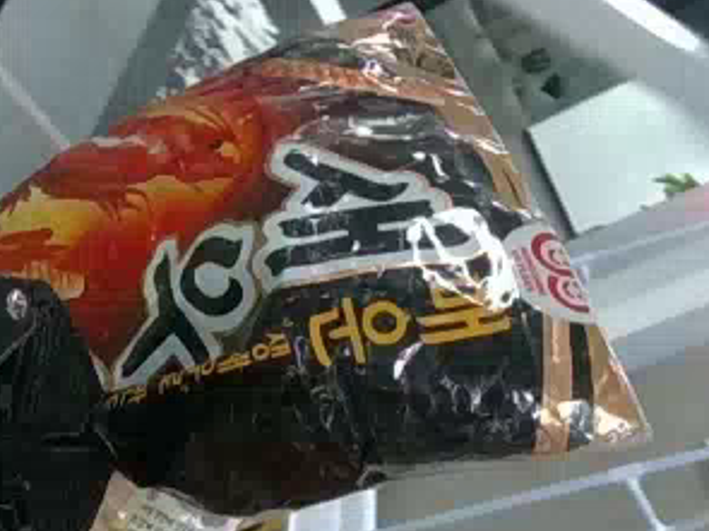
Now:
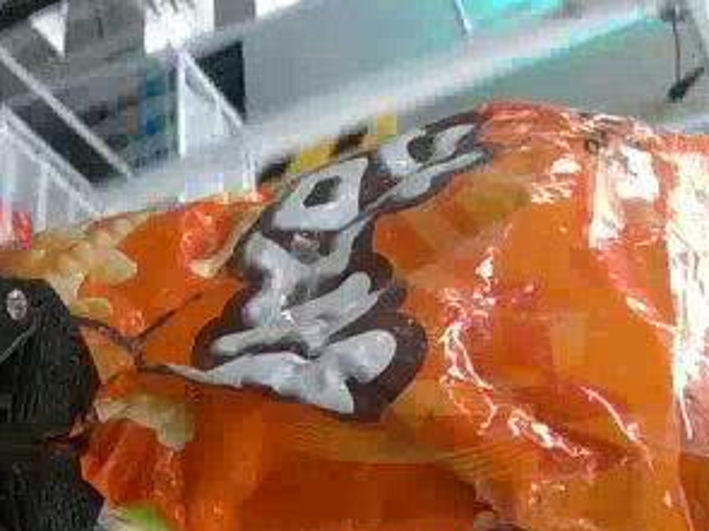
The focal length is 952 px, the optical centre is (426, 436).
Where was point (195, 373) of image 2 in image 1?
moved
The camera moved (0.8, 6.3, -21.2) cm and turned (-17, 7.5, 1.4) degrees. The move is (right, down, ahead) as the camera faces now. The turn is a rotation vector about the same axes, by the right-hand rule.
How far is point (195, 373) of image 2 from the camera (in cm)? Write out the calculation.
In image 1: it moved, so can't triangulate
Depth by eye ≈ 15.4 cm
